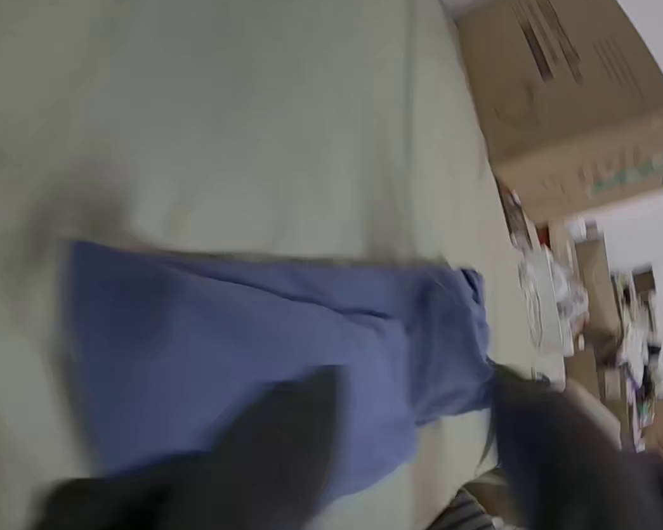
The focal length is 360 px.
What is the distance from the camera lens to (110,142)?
0.17 metres

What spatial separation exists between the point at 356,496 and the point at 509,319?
0.50 metres

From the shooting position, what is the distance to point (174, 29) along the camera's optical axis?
0.651 feet

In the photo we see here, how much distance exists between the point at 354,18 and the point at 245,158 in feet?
1.00

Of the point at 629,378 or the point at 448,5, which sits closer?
the point at 448,5

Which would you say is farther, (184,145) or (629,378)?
(629,378)

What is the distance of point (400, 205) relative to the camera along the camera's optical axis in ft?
1.26

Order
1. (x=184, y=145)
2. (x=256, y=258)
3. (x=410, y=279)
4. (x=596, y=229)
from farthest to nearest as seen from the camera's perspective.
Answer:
(x=596, y=229) > (x=410, y=279) > (x=256, y=258) > (x=184, y=145)

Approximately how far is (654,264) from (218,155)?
11.362ft

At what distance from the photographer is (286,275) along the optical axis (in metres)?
0.24

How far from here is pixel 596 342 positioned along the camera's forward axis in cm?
143.6

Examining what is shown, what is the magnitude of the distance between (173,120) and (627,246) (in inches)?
128.86

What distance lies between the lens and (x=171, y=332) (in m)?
0.15

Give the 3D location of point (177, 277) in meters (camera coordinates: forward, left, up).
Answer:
(0.158, 0.071, -0.007)

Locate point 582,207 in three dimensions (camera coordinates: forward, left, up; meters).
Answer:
(0.964, -0.810, 0.174)

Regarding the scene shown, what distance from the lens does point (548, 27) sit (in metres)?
0.71

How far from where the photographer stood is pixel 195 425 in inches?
5.72

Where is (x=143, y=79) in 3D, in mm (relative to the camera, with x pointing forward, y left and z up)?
(181, 118, 103)

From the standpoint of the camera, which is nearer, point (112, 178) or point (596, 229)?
point (112, 178)

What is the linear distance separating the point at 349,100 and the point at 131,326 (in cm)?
30.3

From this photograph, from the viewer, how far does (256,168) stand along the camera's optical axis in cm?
24.2

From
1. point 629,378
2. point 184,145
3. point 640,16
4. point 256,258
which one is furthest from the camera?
point 629,378

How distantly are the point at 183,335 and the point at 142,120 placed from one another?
0.395 ft
